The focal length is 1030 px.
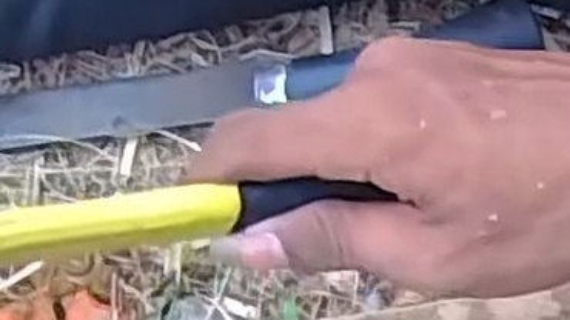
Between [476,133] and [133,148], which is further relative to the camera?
[133,148]

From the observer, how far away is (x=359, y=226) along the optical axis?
0.927ft

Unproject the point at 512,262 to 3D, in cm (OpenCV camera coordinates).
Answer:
(6.0, 2.7, 26.6)

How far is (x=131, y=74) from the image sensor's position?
455mm

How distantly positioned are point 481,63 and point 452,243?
5.1 centimetres

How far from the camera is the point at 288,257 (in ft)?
0.96

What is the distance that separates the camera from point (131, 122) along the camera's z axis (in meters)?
0.43

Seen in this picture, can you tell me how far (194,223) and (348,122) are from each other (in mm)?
54

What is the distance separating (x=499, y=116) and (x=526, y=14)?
161 mm

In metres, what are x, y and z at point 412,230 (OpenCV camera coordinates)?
(0.034, 0.019, 0.271)

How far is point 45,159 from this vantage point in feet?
1.42

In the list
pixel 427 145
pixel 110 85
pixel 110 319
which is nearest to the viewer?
pixel 427 145

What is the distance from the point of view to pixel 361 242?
28.1 cm

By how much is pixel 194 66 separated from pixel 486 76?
195 millimetres

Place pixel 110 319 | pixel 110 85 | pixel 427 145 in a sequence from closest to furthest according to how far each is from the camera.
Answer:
pixel 427 145 < pixel 110 319 < pixel 110 85

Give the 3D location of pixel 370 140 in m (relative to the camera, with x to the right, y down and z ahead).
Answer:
(0.022, -0.005, 0.266)

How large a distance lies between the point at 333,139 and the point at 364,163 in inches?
0.41

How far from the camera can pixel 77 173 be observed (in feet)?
1.41

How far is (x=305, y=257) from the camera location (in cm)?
29.0

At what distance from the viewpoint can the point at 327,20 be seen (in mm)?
442

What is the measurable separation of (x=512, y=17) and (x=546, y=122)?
158mm

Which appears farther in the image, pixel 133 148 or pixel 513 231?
pixel 133 148
